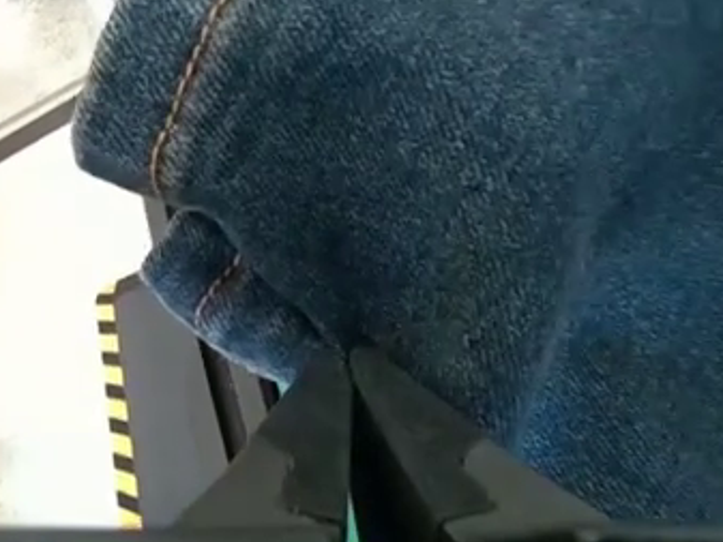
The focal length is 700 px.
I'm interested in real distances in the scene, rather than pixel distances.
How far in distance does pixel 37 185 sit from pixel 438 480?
4.923 ft

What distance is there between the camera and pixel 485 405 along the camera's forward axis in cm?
11.5

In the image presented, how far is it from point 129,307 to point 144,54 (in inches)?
44.85

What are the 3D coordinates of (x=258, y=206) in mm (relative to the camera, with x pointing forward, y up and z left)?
(113, 11, 17)

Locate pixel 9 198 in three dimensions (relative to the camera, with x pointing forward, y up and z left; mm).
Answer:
(1395, 155, 743)

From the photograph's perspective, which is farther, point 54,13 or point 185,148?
point 54,13

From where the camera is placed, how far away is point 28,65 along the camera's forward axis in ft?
5.139

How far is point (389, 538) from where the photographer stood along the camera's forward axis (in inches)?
3.11

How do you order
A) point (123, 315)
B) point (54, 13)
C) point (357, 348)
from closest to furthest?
point (357, 348) < point (123, 315) < point (54, 13)

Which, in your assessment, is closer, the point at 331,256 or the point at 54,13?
the point at 331,256

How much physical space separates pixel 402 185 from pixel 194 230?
3.5 centimetres

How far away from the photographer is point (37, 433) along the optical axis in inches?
44.31

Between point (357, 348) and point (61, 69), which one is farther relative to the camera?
point (61, 69)

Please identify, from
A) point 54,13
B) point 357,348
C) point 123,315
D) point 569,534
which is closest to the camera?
point 569,534

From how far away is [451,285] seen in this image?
11.7 centimetres

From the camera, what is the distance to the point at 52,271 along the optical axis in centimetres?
127.1

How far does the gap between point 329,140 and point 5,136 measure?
63.26 inches

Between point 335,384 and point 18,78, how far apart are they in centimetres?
174.4

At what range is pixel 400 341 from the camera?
117 mm

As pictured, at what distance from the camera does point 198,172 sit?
0.110 metres

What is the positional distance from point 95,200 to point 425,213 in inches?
52.00

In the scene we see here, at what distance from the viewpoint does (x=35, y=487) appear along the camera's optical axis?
1085mm

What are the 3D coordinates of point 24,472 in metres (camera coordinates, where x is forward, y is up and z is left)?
(1.101, -0.337, 0.562)
